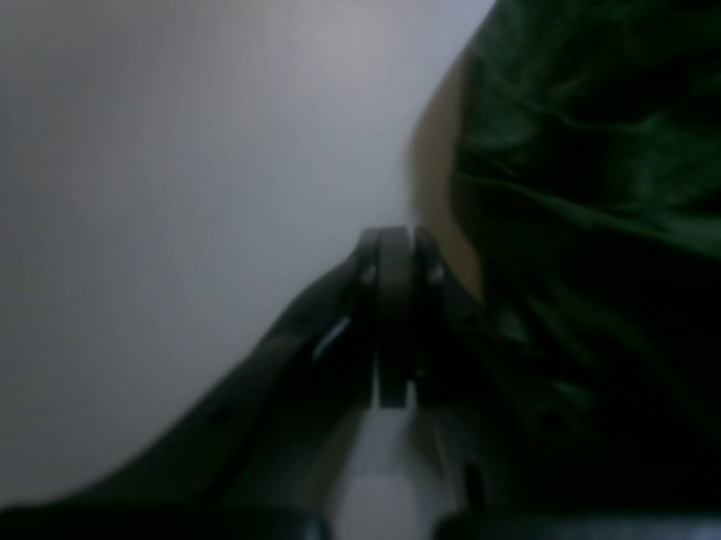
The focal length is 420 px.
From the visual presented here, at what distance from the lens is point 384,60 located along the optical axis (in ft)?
0.44

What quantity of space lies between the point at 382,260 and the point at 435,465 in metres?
0.07

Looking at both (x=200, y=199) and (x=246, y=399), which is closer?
(x=246, y=399)

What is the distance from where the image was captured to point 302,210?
132mm

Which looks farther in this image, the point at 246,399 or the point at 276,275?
the point at 276,275

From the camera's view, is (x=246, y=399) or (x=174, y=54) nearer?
(x=246, y=399)

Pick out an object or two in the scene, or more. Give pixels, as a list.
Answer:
- shirt [667,149]

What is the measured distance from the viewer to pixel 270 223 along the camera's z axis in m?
0.13

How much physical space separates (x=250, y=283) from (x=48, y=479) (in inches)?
3.14

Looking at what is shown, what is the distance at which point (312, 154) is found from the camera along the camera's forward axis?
133 millimetres

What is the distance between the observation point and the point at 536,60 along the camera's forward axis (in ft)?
0.41

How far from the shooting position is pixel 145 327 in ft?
0.42

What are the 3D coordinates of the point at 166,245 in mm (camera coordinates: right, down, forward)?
(-57, -7, 130)

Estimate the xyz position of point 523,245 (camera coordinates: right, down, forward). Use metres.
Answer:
(0.048, -0.007, 0.121)

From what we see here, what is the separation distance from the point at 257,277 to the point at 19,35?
0.10m

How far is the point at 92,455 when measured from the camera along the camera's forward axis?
0.13m

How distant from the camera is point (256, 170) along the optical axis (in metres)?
0.13

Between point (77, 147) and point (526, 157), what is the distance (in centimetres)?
13.2
